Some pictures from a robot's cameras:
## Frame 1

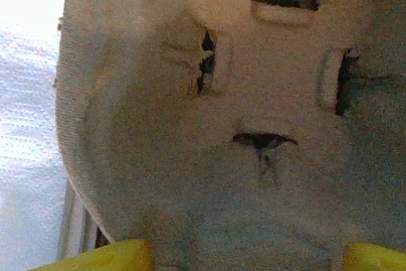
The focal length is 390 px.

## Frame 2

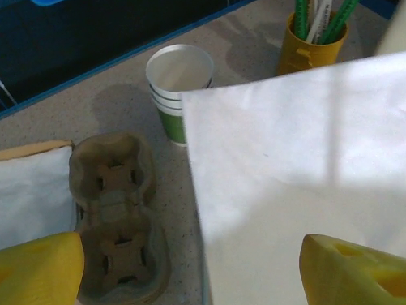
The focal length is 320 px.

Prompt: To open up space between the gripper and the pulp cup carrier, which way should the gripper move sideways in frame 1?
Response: left

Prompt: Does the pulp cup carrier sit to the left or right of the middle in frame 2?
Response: left

